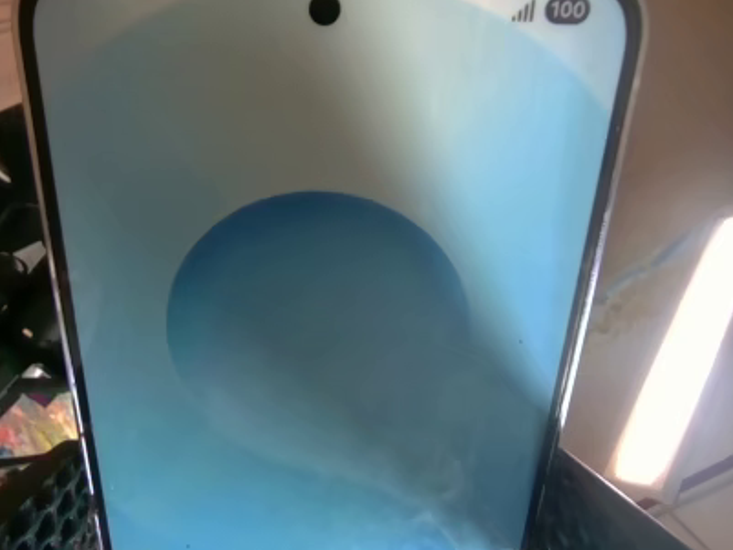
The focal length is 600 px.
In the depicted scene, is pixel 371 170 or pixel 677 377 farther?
pixel 677 377

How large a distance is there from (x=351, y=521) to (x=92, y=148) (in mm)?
66

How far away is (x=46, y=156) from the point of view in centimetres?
6.8

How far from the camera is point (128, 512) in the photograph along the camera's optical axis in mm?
89

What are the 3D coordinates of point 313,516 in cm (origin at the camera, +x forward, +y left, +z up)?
(9.1, 0.8, -3.7)

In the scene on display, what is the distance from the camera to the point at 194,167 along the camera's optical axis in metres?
0.070

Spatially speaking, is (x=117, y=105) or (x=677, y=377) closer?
(x=117, y=105)

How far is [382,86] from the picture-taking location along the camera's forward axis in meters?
0.067

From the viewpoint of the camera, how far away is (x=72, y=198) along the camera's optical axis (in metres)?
0.070

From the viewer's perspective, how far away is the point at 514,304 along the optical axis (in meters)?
0.079

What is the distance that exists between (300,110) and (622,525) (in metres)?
0.062

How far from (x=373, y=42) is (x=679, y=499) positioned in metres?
2.314

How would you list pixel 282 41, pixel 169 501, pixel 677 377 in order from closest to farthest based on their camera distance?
pixel 282 41 → pixel 169 501 → pixel 677 377

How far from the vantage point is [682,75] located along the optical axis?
30.79 inches

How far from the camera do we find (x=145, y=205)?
0.233 feet

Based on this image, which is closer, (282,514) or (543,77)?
(543,77)

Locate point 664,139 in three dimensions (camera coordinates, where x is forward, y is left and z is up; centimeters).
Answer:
(82.1, -39.5, 18.1)

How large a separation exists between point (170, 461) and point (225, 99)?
0.173ft

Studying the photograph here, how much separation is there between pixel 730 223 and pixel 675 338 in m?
0.497

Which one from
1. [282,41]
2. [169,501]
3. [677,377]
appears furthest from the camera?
[677,377]

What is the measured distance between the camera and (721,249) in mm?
2245

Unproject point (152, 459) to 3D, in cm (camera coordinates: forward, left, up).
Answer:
(8.5, 3.2, -2.7)

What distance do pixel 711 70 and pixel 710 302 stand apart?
5.281 feet
